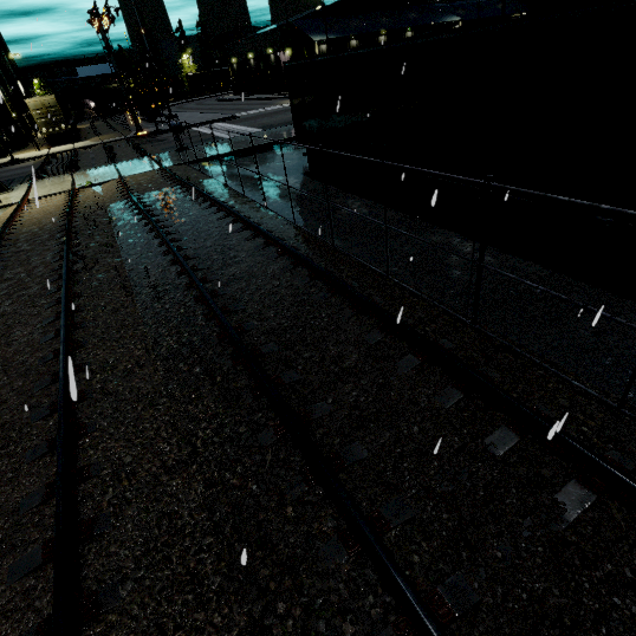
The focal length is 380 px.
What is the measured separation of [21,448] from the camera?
4.75 meters

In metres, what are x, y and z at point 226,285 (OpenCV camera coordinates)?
(-1.85, -0.66, 7.73)

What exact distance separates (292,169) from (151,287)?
39.7ft

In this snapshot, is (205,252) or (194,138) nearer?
(205,252)

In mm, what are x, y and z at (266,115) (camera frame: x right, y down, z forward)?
(-5074, -20072, 38365)

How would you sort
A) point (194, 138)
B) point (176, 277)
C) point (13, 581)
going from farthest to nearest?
point (194, 138) → point (176, 277) → point (13, 581)

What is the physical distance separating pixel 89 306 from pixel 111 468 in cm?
460

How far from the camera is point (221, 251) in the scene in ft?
30.6

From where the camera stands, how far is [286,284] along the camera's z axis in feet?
24.3

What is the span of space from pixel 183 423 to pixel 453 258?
6395 mm

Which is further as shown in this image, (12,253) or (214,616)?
(12,253)

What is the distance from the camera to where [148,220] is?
12134 millimetres

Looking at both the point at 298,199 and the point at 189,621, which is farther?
the point at 298,199

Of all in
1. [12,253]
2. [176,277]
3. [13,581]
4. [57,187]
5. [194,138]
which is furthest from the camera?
[194,138]

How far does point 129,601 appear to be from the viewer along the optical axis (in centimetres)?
310

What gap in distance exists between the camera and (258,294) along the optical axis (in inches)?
283

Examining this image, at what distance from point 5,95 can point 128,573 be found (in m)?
84.3

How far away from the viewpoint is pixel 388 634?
263 cm

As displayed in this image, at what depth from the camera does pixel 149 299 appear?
7875 mm

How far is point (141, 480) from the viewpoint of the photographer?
4129 millimetres

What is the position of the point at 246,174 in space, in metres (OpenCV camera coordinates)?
(-3.31, -6.67, 17.90)

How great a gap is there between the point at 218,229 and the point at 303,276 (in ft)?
14.0

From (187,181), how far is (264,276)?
34.9 feet
